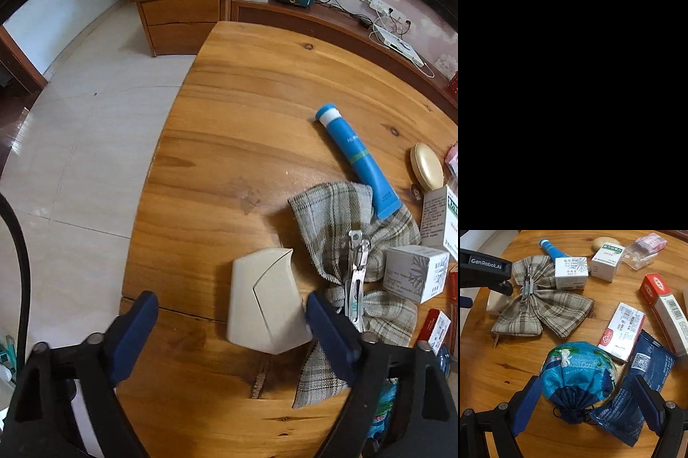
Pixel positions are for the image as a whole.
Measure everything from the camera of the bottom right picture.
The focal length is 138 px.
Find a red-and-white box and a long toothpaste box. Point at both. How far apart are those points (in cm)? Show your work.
Red-and-white box: at (621, 332), depth ≈ 15.7 cm
Long toothpaste box: at (672, 316), depth ≈ 14.3 cm
Gap across the image ≈ 6.7 cm
Depth gap = 15.7 − 14.3 = 1.4 cm
Distance = √(gap across the image² + depth gap²) = √(6.7² + 1.4²) = 6.8 cm
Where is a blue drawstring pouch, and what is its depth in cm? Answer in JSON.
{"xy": [578, 368], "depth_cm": 12.3}
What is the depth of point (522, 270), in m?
0.18
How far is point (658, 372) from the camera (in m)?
0.13
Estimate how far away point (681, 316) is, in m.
0.14
